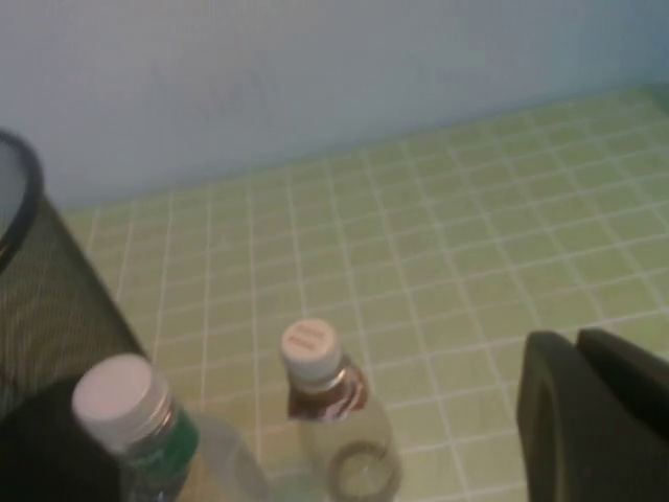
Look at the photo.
- Could you figure out which of point column 503, row 375 and point column 236, row 284 is farther away?
- Point column 236, row 284.
- Quick one: depth of point column 436, row 29 in millimeters? Roughly is fine.
- About 657 millimetres.
- Measure the straight-line distance from point column 38, row 461 to point column 170, row 221. [millimeters] Roughly is fine.
- About 402 millimetres.
- what is distance of point column 84, row 77 to the camera
[millimeters] Roughly is fine.
- About 651 millimetres.
- Quick one: depth of point column 38, row 461 in millimeters? Roughly is fine.
- About 360 millimetres.
- Less than 400 millimetres from the camera: is that where point column 615, row 99 is?
- No.
